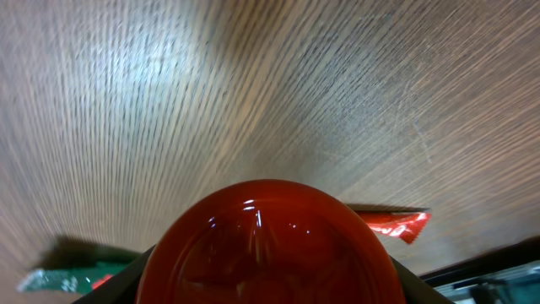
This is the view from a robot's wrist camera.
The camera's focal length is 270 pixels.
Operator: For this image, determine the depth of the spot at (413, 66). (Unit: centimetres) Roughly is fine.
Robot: 11 centimetres
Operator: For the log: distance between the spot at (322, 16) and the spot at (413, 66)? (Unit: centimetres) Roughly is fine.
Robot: 5 centimetres
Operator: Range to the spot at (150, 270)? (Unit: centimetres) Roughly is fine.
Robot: 6 centimetres
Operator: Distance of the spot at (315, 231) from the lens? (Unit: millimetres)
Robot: 67 millimetres
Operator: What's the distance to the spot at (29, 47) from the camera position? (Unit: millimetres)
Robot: 98 millimetres
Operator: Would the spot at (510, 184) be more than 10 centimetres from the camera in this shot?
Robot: yes
